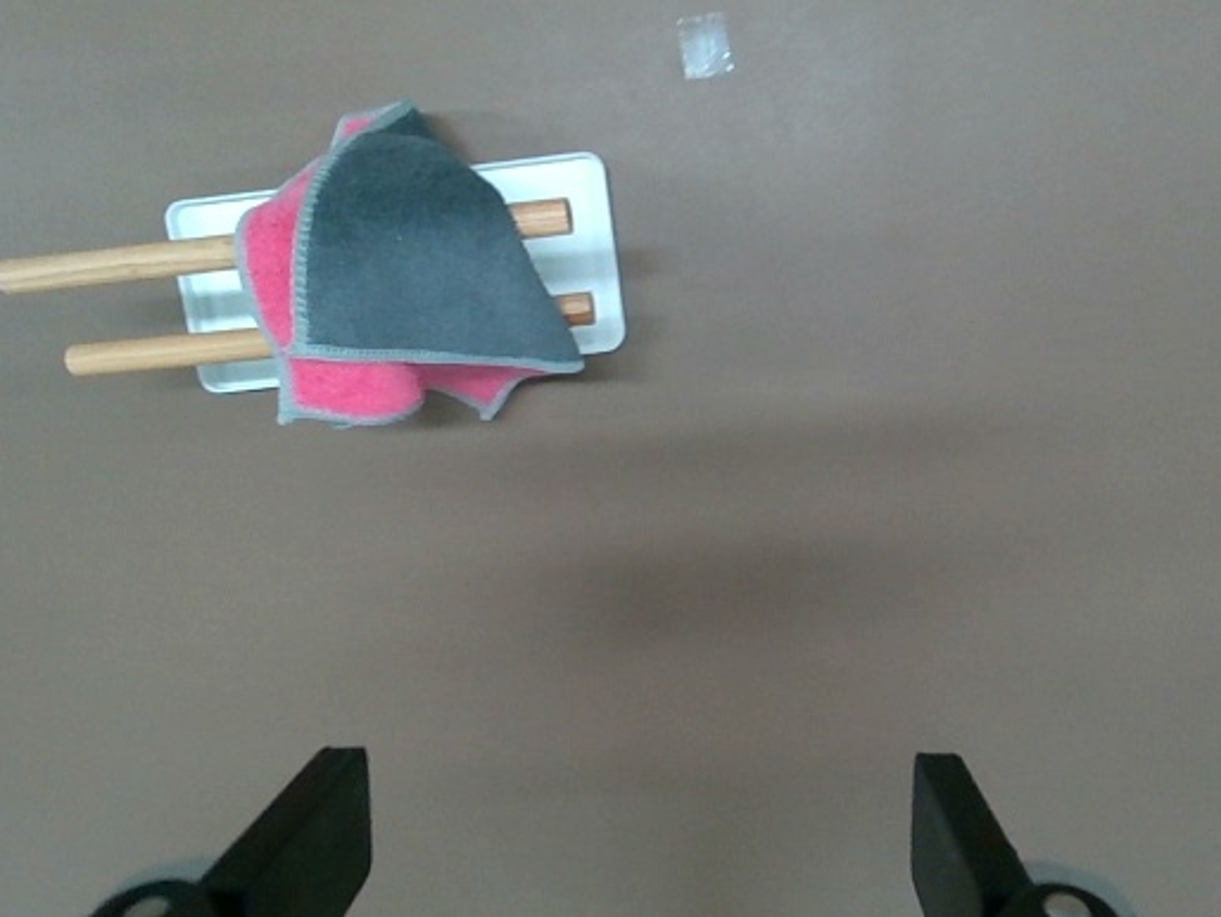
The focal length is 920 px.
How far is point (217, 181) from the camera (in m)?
0.495
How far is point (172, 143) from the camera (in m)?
0.491
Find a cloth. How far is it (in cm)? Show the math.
Location: (393, 281)
Opposite edges: (268, 344), (511, 219)
Size in the image = sqrt((511 - 268)**2 + (344 - 219)**2) = 273 px
True size ~ 11.3 cm
Depth = focal length * true size / size in the image = 920 * 11.3 / 273 = 38.1 cm
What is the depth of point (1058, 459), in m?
0.512
